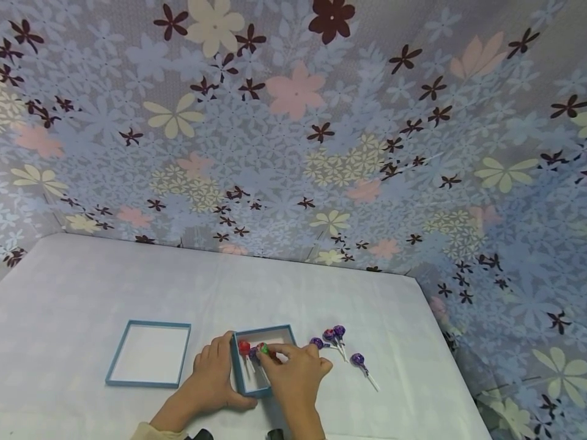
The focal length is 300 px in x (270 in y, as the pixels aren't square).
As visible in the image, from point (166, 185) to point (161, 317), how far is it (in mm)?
306

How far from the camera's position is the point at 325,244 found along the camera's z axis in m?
0.78

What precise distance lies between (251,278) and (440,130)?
0.55 meters

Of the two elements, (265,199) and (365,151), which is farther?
(265,199)

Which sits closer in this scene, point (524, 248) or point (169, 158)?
point (169, 158)

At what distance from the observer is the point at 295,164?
0.56 metres

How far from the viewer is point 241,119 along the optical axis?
47.9 cm

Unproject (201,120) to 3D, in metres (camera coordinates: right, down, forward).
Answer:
(-0.150, -0.180, 0.471)

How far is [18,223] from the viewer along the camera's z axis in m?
0.62

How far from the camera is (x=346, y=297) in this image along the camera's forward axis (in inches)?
30.48

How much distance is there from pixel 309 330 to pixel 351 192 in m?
0.36

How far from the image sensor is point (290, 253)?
0.81 metres

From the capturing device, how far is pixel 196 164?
0.55 meters

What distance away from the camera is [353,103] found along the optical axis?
1.544ft

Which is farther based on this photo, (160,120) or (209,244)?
(209,244)

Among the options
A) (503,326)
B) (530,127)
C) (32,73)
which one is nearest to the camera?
(32,73)

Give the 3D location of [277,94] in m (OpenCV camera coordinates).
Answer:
(-0.025, -0.212, 0.447)

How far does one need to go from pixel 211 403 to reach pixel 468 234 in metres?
0.65

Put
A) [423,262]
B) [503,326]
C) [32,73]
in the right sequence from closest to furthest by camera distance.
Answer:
[32,73], [503,326], [423,262]

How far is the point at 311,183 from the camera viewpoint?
60.5cm

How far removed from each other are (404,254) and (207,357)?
56.9cm

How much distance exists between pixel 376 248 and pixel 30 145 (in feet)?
2.61

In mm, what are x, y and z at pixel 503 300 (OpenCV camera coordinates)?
(441, 187, 655)
